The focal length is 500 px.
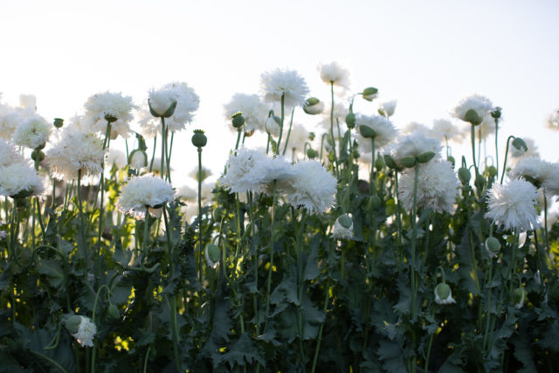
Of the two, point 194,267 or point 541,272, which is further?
point 541,272

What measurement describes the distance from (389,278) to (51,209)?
1.56 m

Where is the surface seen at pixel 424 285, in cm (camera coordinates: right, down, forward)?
(63, 43, 219)

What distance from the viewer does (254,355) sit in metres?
1.87

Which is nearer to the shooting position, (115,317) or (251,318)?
(115,317)

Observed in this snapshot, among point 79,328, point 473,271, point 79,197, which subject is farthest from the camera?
point 473,271

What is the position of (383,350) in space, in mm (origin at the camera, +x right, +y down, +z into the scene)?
(445, 706, 2139)

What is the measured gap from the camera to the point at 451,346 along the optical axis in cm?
220

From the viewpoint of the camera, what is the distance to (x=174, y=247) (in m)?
1.92

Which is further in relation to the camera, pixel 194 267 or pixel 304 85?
pixel 304 85

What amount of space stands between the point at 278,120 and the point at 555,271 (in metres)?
1.71

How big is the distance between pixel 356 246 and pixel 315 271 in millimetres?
444

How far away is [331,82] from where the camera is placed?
2.89 meters

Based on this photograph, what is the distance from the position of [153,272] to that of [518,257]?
66.6 inches

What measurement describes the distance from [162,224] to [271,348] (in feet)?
3.35

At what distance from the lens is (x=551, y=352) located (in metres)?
2.35

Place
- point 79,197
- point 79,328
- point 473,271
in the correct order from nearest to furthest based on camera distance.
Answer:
point 79,328
point 79,197
point 473,271

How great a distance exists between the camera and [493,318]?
2219mm

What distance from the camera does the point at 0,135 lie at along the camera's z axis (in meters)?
2.54

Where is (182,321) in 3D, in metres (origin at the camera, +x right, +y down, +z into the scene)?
(-0.38, 0.53, 1.94)

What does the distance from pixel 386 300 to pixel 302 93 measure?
1027 millimetres

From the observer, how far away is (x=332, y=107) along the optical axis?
271 centimetres

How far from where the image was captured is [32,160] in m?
2.19
